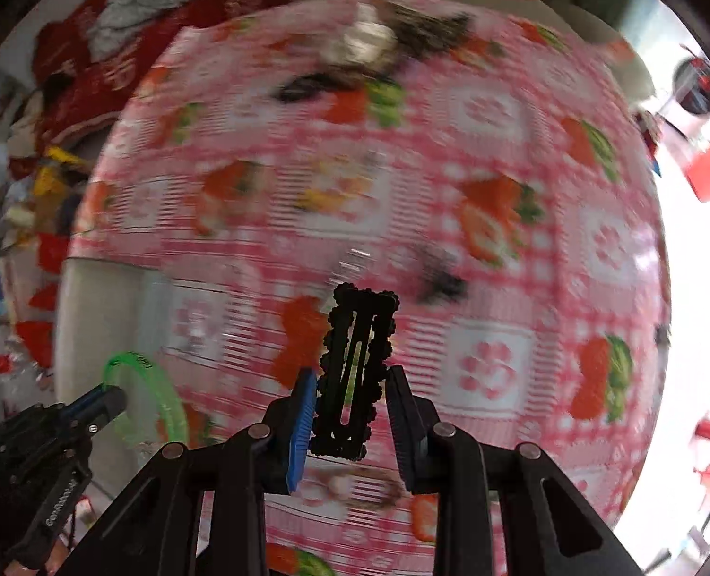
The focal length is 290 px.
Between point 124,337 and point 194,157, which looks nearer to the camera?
point 124,337

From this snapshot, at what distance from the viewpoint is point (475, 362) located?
0.202 meters

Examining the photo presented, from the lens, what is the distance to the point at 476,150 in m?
0.229

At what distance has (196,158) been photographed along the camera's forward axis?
27.4 centimetres

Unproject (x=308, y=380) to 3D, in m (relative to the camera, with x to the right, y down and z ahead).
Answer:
(-0.017, 0.035, 0.104)

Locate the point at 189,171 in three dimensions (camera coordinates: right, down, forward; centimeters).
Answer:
(-18.6, -13.5, 27.3)

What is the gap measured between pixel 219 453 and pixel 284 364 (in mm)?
158

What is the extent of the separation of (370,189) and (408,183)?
1.27 inches

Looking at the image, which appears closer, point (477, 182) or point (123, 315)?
point (477, 182)

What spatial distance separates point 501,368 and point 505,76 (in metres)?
0.319

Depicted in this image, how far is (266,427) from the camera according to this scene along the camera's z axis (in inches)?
2.95

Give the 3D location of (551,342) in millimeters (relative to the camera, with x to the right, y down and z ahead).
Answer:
(160, 42, 194)

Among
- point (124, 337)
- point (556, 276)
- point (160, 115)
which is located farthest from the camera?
point (160, 115)

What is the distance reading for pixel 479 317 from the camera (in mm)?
207

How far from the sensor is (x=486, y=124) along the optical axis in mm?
232

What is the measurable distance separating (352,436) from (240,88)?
0.390 metres

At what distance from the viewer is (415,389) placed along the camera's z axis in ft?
0.674

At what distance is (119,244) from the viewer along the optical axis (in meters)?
0.277

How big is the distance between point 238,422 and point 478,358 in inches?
8.12

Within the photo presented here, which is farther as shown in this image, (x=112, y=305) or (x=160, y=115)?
(x=160, y=115)

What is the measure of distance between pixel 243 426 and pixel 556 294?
0.288 m

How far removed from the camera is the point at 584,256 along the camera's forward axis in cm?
19.9

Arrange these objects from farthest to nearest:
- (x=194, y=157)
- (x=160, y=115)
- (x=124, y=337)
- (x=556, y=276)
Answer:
(x=160, y=115)
(x=194, y=157)
(x=124, y=337)
(x=556, y=276)
